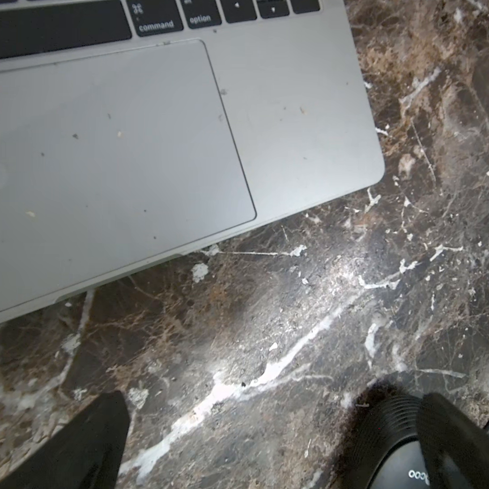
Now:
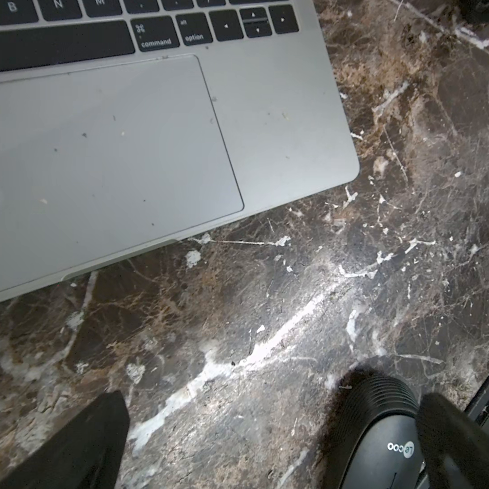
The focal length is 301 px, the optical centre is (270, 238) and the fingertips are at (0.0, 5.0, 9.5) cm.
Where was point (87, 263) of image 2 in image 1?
[82, 283]
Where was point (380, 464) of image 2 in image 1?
out of view
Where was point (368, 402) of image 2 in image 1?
[390, 425]
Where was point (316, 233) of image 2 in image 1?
[335, 241]
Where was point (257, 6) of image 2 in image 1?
out of view
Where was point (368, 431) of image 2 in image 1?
[389, 457]
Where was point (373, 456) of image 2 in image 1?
[393, 483]
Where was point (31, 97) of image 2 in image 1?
[12, 92]
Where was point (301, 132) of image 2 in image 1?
[321, 129]
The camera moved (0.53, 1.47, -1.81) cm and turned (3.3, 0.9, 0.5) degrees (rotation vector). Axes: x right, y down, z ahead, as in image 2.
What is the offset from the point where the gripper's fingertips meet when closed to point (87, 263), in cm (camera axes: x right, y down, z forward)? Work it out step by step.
In image 1: (82, 283)
Lens distortion: small
Without the rotation = (82, 283) rotated by (-3.3, -0.9, -0.5) degrees = (74, 303)
Disparity in y = 303 - 263 = 40 px
Pixels from centre = 303 - 238 = 65 px
Depth = (focal length * move down - pixels from centre * move ahead) / disparity = (301 * 1.47 - 65 * (-1.81)) / 40 = (442.47 - (-117.65)) / 40 = 560.12 / 40 = 14.0 cm
Right of the camera = (x - centre x) * depth / focal length = (87 - 270) * 14.0 / 301 = -8.5 cm
Down from the camera = (y - centre y) * depth / focal length = (263 - 238) * 14.0 / 301 = 1.2 cm
From the fingertips = (right, down, depth) - fingertips = (-8.5, 1.2, 14.0) - (0.0, 5.0, 9.5) = (-8.5, -3.8, 4.5) cm
If I closed now, would that point be between the fingertips? no
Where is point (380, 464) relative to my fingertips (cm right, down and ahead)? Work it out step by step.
In image 1: out of view, so can't triangulate
Depth ~ 17.7 cm
Right of the camera ~ 6.6 cm
Down from the camera ~ 12.4 cm
From the fingertips = (right, down, depth) - fingertips = (6.6, 12.4, 17.7) - (0.0, 5.0, 9.5) = (6.6, 7.4, 8.2) cm
If I closed now, would that point be between the fingertips? no
